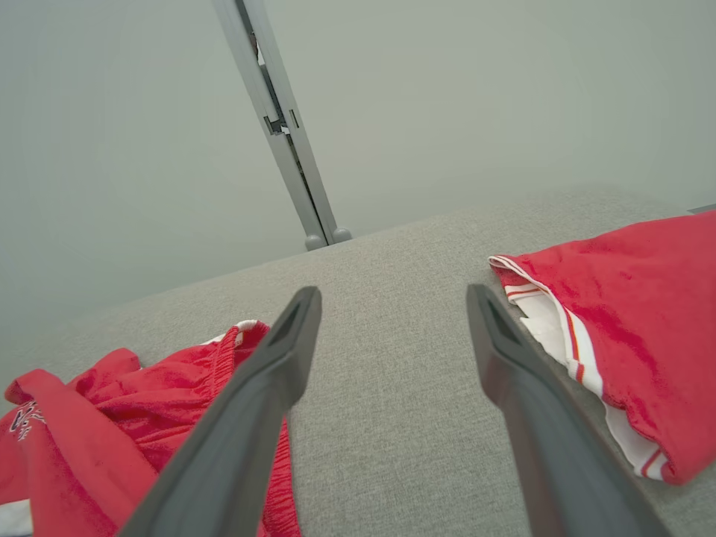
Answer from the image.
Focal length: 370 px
1. Compute the depth of the spot at pixel (517, 98) in camera coordinates. (Unit: centimetres)
71.2 cm
2. If you measured straight from the spot at pixel (160, 156) to the spot at pixel (406, 268) with a ruler, what would you get? (Unit: centimetres)
62.1 cm
3. Which is nearer to the camera, would you say: the spot at pixel (160, 156) or the spot at pixel (406, 268)?
the spot at pixel (406, 268)
4. Judging by depth only, is the spot at pixel (140, 282) nearer to the viewer than the spot at pixel (610, 283)? Return a boolean.
false
5. Is it more than 40 cm from the camera to the spot at pixel (438, 423)? Return a boolean.
false
6. Is the gap between the camera and the spot at pixel (649, 324) smaller than 40 cm? Return a boolean.
true
